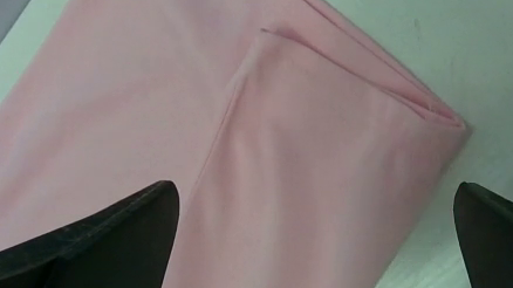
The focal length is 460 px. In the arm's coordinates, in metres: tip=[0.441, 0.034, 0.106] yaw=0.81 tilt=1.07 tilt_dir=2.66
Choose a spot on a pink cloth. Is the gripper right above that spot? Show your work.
Pink cloth: at (192, 68)
Where the gripper would land: (399, 187)
Offset right in the image ≈ -0.139 m
Offset up in the image ≈ 0.080 m
Image right, in the arm's axes = (cos(yaw), sin(yaw)) = (cos(0.81), sin(0.81)) = (0.689, 0.724)
Image up, in the arm's axes = (-sin(yaw), cos(yaw)) = (-0.724, 0.689)
Move = offset right × image right + offset up × image up = -0.139 × (0.689, 0.724) + 0.080 × (-0.724, 0.689) = (-0.154, -0.046) m
Target = tip + move = (0.441, 0.034) + (-0.154, -0.046) = (0.287, -0.012) m
Distance to move = √((-0.154)² + (-0.046)²) = 0.161 m
Lined up (within 0.02 m)? 0.161 ≥ 0.02, so no
